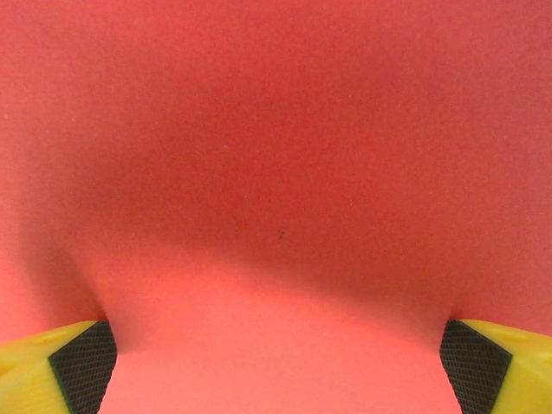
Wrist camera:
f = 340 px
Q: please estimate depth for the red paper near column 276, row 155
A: Approximately 0.070m.
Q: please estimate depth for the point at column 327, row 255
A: Approximately 0.081m.
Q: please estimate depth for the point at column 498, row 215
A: Approximately 0.076m.
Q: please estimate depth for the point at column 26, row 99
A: Approximately 0.066m.
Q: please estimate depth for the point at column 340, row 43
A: Approximately 0.062m.
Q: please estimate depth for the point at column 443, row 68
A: Approximately 0.063m.
